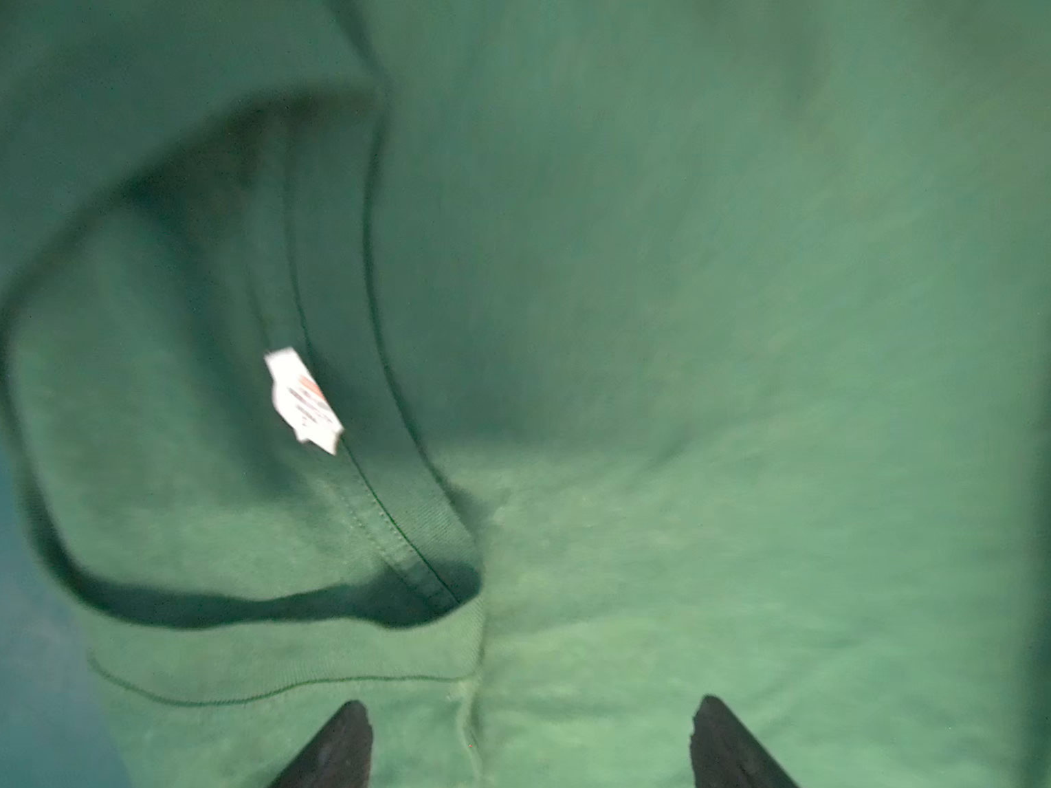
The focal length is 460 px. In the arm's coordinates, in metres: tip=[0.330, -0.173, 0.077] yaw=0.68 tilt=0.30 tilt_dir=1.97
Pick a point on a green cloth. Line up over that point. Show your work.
Green cloth: at (687, 276)
Spot straight below the gripper: (510, 563)
Gap right in the image ~ 0.056 m
Gap up in the image ~ 0.088 m
Image right, in the arm's axes = (cos(yaw), sin(yaw)) = (cos(0.68), sin(0.68)) = (0.778, 0.629)
Image up, in the arm's axes = (-sin(yaw), cos(yaw)) = (-0.629, 0.778)
Move = gap right * image right + gap up * image up = 0.056 * (0.778, 0.629) + 0.088 * (-0.629, 0.778) = (-0.012, 0.104) m
Goal = tip + move = (0.330, -0.173) + (-0.012, 0.104) = (0.318, -0.069) m
Distance to move = sqrt((-0.012)**2 + 0.104**2) = 0.105 m
Already lined up (within 0.02 m)? 0.105 >= 0.02, so no
